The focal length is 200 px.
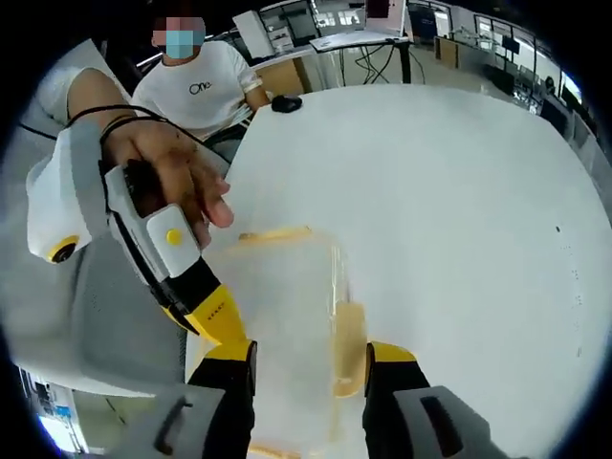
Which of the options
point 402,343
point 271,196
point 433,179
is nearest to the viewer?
point 402,343

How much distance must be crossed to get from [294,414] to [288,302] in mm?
123

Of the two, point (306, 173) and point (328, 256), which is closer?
point (328, 256)

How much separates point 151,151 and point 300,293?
0.603 feet

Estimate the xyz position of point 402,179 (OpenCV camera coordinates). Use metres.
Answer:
(0.127, -0.087, 0.238)

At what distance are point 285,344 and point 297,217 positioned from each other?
0.151 m

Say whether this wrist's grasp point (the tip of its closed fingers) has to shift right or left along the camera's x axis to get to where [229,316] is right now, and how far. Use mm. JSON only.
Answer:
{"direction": "left", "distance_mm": 56}

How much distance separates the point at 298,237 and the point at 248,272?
74 millimetres

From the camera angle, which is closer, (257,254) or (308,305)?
(308,305)

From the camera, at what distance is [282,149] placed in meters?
0.333

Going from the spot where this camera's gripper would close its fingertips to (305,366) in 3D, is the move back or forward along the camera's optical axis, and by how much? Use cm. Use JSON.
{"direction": "forward", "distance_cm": 4.3}

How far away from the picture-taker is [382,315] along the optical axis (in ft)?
0.572

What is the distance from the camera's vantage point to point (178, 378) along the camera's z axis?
0.191m

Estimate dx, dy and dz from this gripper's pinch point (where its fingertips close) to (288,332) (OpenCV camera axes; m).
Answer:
(-0.030, 0.034, 0.063)

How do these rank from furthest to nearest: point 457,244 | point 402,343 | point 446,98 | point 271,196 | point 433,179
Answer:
point 446,98 → point 271,196 → point 433,179 → point 457,244 → point 402,343

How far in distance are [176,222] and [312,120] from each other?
381 mm

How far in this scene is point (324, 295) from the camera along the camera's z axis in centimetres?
19.9

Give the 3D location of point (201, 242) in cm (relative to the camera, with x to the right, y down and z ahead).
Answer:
(-6.3, -0.1, 10.9)

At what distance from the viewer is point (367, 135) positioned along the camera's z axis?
296 millimetres

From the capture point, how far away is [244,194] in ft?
0.994

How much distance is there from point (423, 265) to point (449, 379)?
12.3cm

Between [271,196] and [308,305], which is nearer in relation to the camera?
[308,305]

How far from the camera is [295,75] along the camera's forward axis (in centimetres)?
116.8

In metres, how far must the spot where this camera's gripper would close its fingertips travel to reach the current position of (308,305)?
0.072

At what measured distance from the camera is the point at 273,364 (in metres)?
0.179

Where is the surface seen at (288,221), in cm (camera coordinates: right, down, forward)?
(-2.3, -2.9, 25.4)

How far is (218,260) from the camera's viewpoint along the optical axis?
25.8cm
